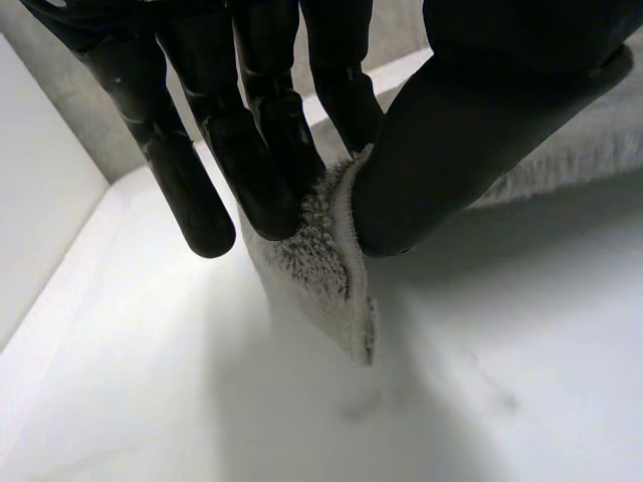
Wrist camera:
What's the as-the-crow-flies distance from the spot at (26, 324) to the spot at (142, 178) (mm)? Answer in a sentence.
It comes to 300 mm.
closer one? the spot at (405, 18) / the spot at (58, 198)
Answer in a sentence.
The spot at (58, 198) is in front.
Estimate how far from the lens the spot at (149, 263) is. Report lengths in mm. Answer in a sentence.
The camera is 353 mm from the spot at (149, 263).
please estimate depth for the spot at (26, 324)
Report lengths in mm. Answer in a sentence.
That's 344 mm.
Where along the depth axis is the spot at (68, 105), counting from the camera (mm)? Answer in a sentence.
That's 586 mm.
